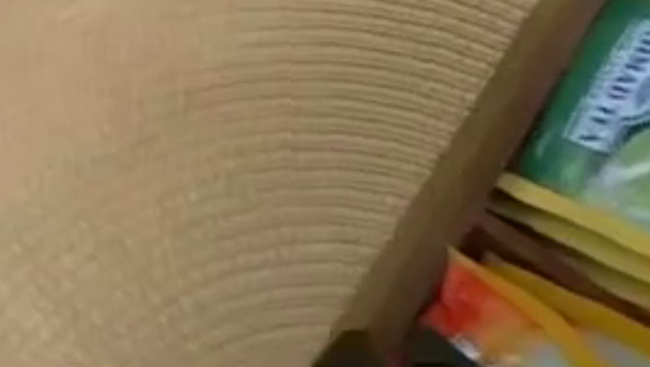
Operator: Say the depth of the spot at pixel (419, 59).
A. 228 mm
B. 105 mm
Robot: A
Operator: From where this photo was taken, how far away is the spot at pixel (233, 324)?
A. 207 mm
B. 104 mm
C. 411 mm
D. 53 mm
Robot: A
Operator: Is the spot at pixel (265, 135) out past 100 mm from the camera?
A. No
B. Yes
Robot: B
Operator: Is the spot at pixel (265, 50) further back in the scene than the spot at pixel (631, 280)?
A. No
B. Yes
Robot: B
